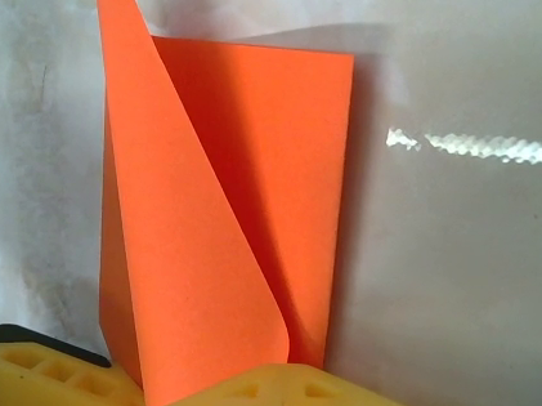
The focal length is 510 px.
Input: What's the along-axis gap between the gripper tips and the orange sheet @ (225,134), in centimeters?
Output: about 2.9 centimeters
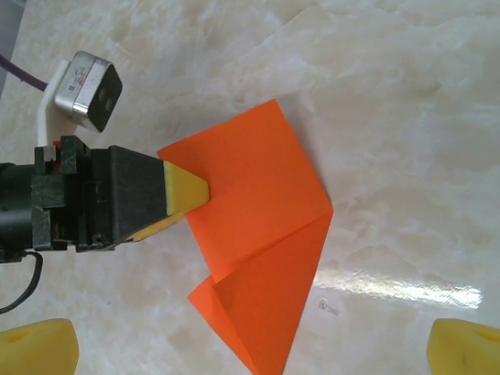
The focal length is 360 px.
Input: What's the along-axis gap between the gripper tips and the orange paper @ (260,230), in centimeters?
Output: about 14.6 centimeters
